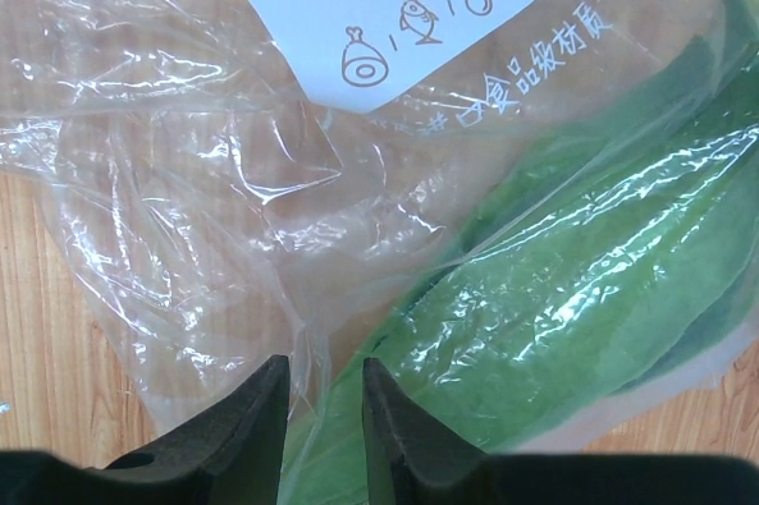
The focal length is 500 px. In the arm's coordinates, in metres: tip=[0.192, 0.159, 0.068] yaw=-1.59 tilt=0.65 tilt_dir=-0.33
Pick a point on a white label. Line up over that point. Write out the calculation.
White label: at (356, 54)
Going straight down, the gripper lands at: (298, 319)
Error right in the image ≈ 0.002 m
Error up in the image ≈ 0.080 m
Image right, in the arm's axes = (cos(yaw), sin(yaw)) = (cos(-1.59), sin(-1.59)) = (-0.019, -1.000)
Image up, in the arm's axes = (-sin(yaw), cos(yaw)) = (1.000, -0.019)
Move = error right × image right + error up × image up = 0.002 × (-0.019, -1.000) + 0.080 × (1.000, -0.019) = (0.080, -0.004) m
Target = tip + move = (0.192, 0.159) + (0.080, -0.004) = (0.272, 0.155) m
Distance to move = √(0.080² + (-0.004)²) = 0.080 m
Lined up before moving (within 0.02 m)? 0.080 ≥ 0.02, so no
